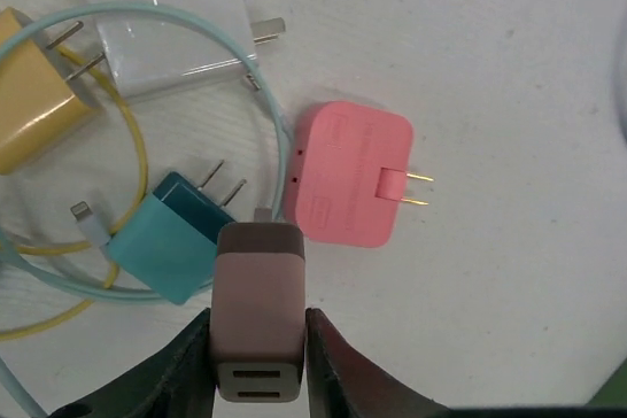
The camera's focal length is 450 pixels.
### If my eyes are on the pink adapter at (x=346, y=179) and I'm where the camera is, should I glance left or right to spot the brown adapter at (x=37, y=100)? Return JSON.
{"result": "left"}

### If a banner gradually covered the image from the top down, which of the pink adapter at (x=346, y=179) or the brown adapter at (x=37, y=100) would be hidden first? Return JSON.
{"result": "the brown adapter"}

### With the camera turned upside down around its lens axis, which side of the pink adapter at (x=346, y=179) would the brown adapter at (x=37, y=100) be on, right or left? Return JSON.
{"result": "right"}

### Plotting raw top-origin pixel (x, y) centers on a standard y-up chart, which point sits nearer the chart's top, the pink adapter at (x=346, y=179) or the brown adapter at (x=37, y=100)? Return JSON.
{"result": "the pink adapter"}

